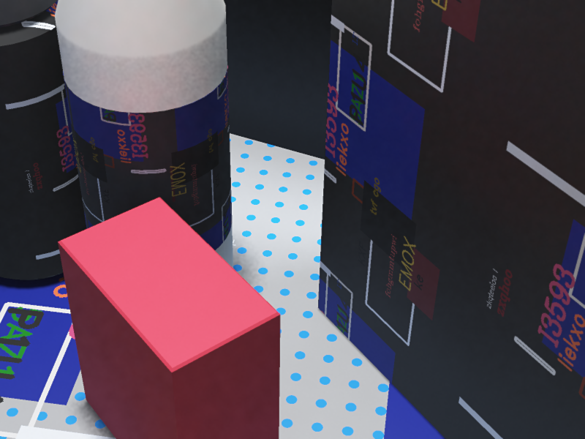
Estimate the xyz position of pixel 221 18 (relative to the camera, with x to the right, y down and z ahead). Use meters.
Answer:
(-0.025, -0.070, 0.358)

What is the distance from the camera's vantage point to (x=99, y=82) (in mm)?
350

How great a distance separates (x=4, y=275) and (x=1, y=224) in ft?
0.099

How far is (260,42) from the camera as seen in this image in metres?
0.498

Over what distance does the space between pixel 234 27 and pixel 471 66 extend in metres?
0.220

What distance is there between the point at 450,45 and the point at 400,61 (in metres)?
0.027

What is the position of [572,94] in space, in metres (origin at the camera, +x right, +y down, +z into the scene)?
(0.074, -0.033, 0.269)

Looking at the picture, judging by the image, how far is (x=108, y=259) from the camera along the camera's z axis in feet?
1.124

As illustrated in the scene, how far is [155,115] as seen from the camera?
1.170ft

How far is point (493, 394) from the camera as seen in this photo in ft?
1.159

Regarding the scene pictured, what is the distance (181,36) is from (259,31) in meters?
0.155

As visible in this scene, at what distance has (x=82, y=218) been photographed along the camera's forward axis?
0.444 metres

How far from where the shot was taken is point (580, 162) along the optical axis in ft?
0.906

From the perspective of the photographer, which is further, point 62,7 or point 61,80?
point 61,80

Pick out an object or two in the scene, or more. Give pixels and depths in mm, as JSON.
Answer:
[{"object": "box", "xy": [170, 332], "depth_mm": 318}]

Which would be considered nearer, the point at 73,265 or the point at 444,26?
the point at 444,26

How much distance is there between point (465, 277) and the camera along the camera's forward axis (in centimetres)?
34.2

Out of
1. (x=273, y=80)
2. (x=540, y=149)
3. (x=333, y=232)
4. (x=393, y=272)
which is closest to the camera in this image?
(x=540, y=149)
